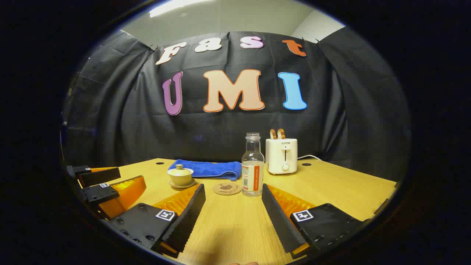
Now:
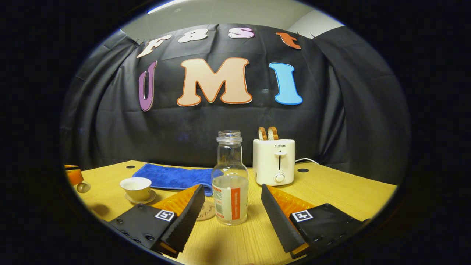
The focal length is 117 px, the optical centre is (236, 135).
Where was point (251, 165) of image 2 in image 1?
[264, 157]
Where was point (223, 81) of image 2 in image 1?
[241, 91]
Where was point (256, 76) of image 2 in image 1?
[267, 85]
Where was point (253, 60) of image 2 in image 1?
[264, 71]
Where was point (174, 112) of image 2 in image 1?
[200, 116]
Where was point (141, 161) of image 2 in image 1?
[167, 158]
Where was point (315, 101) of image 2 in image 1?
[318, 105]
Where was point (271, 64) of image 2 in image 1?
[279, 74]
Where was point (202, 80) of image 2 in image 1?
[223, 90]
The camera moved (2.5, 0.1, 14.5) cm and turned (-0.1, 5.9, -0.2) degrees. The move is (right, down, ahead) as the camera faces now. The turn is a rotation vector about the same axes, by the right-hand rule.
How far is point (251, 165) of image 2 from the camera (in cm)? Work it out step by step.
Same point in image 1: (264, 157)
Lens distortion: too large to triangulate
Depth ≈ 60.0 cm
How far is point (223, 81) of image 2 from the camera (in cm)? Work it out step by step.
Same point in image 1: (241, 91)
Lens distortion: too large to triangulate
Depth ≈ 56.1 cm
